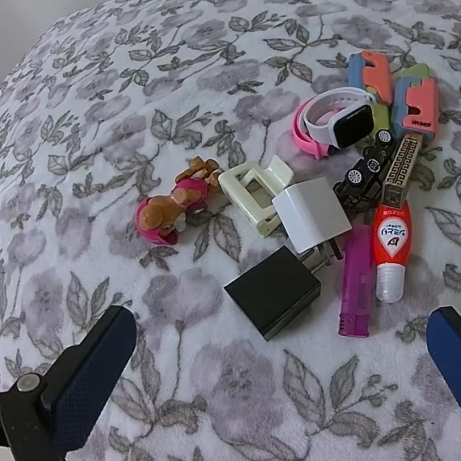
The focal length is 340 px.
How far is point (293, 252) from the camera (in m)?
0.248
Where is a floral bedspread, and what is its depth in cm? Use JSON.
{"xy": [310, 431], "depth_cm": 18.8}
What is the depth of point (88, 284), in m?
0.264
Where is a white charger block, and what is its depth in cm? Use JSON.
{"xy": [310, 211], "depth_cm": 21.9}
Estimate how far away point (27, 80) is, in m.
0.491
